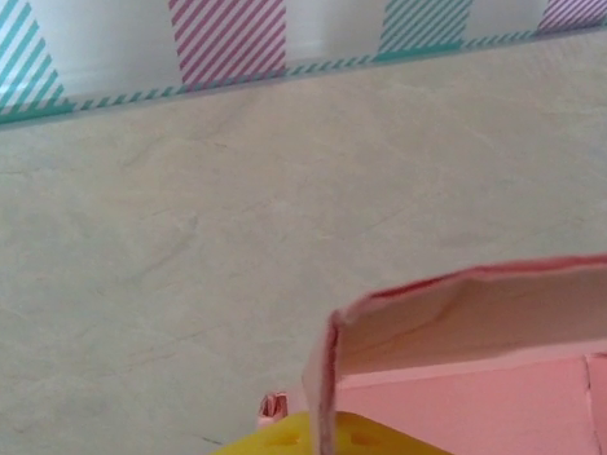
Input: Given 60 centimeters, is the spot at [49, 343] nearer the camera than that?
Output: Yes
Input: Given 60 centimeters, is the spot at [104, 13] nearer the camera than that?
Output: Yes
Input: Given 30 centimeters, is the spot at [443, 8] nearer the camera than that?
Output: No
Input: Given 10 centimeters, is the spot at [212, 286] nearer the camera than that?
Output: No
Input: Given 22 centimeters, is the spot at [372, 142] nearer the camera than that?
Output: No
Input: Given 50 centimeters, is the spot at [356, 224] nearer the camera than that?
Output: Yes
